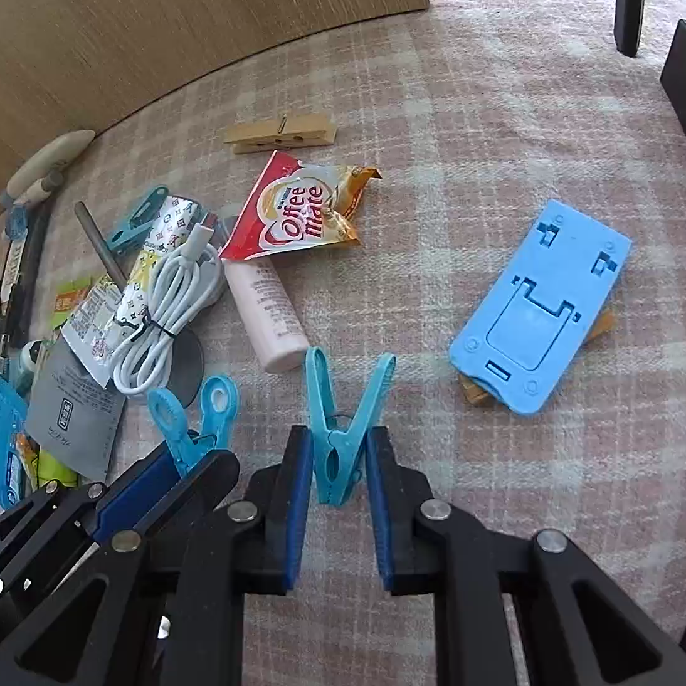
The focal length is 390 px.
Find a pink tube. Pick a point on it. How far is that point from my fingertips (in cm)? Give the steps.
Where the fingertips would meet: at (339, 445), depth ~ 12.9 cm
Pink tube: at (269, 314), depth ~ 14.1 cm
Ahead = object depth - fingertip depth = 14.1 - 12.9 = 1.2 cm
Right of the fingertips ~ -2.5 cm
Down from the fingertips ~ -4.5 cm
Total distance = sqrt(ahead**2 + right**2 + down**2) = sqrt(1.2**2 + (-2.5)**2 + (-4.5)**2) = 5.3 cm
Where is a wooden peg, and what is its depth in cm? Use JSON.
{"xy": [281, 132], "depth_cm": 16.2}
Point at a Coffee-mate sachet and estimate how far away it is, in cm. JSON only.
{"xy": [297, 211], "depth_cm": 14.5}
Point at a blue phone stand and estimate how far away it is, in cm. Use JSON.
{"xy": [538, 308], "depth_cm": 11.0}
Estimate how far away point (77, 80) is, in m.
0.192
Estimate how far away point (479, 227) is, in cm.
13.5
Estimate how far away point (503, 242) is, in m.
0.131
